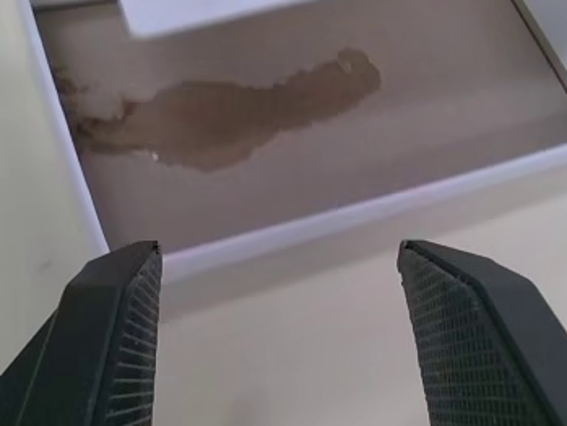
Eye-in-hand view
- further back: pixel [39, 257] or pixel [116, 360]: Pixel [39, 257].
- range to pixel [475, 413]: 7.6 cm.
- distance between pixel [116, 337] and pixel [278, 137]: 12.4 cm.
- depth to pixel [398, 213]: 18.2 cm.
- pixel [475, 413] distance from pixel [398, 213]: 10.9 cm.
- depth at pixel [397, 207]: 18.0 cm.
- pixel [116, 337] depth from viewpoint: 6.9 cm.
